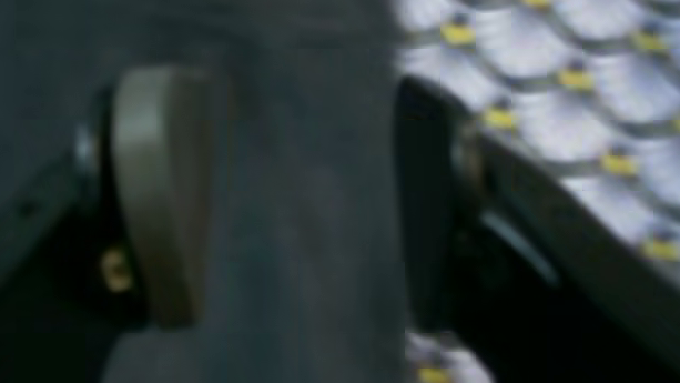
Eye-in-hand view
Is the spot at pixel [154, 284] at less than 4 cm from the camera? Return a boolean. false
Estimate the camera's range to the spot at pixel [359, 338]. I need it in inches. About 7.0 in from the camera.
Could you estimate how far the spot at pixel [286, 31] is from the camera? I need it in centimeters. Depth: 17.7 cm.
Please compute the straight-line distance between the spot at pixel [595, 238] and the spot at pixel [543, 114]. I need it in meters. 0.119 m
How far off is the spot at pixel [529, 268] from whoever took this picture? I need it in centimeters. Close to 7.5 cm.
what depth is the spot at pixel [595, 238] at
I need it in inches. It's about 3.0 in away.
